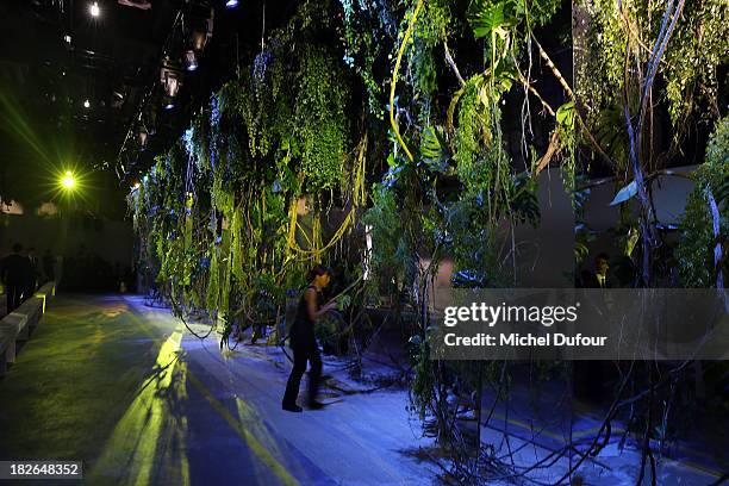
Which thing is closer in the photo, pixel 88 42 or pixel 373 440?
pixel 373 440

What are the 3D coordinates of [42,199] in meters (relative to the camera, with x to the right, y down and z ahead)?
(-14.79, -2.00, 22.94)

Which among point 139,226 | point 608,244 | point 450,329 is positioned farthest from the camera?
point 139,226

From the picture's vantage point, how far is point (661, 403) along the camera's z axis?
3.37 meters

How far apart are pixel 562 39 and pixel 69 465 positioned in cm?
557

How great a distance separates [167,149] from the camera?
36.3 feet

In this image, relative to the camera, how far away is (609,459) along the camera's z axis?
4168 millimetres

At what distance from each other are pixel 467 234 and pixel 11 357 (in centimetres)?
722

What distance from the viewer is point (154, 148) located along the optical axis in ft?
36.0

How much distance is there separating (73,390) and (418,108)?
5.24 m

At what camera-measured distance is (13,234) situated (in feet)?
75.3

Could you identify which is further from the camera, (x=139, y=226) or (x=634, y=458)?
(x=139, y=226)

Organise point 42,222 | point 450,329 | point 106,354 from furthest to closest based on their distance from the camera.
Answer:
point 42,222 > point 106,354 > point 450,329

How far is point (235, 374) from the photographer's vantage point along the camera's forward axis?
278 inches

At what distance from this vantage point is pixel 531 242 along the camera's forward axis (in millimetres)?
3746

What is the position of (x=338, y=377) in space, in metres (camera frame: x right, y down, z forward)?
(-0.36, 1.91, 7.11)

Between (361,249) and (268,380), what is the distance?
232cm

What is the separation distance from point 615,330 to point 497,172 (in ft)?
5.24

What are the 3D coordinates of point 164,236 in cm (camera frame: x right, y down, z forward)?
(-471, -15, 1180)

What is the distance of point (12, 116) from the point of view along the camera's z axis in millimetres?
13477

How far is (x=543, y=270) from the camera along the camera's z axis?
12.6 ft

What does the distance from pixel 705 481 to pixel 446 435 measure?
197cm
